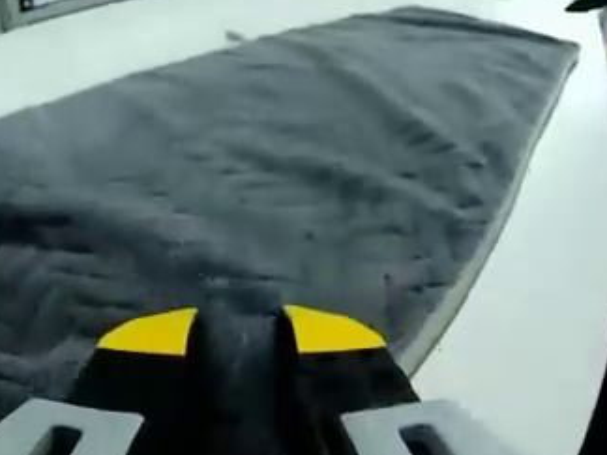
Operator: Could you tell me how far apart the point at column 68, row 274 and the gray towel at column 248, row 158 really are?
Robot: 112 mm
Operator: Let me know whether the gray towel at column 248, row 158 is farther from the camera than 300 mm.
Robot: No
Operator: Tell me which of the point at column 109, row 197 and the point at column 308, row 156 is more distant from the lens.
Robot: The point at column 308, row 156
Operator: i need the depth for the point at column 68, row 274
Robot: 137 mm
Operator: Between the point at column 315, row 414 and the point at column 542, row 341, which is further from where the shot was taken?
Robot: The point at column 542, row 341
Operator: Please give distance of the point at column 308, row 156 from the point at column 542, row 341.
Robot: 148 mm
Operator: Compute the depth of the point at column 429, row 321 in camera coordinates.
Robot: 133 mm
